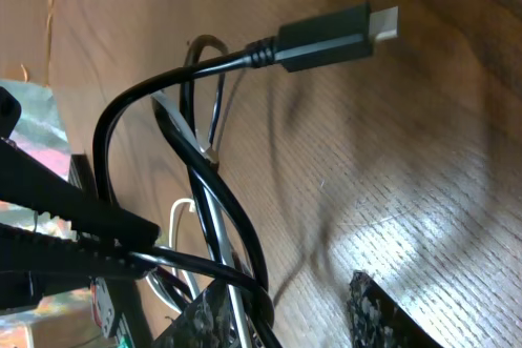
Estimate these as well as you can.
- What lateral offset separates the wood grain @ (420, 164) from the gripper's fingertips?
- 2.3 in right
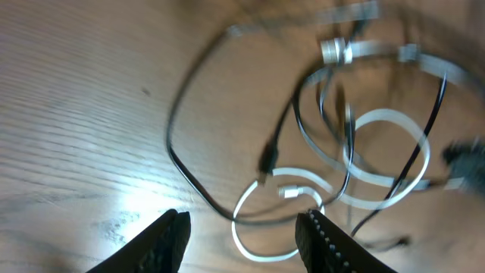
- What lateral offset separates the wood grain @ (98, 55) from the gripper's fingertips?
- 4.4 in left
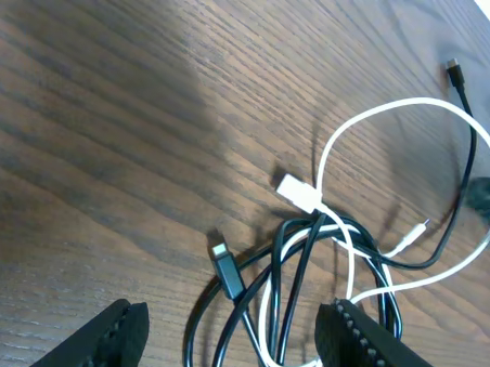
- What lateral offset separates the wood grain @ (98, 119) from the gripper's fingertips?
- 2.3 in left
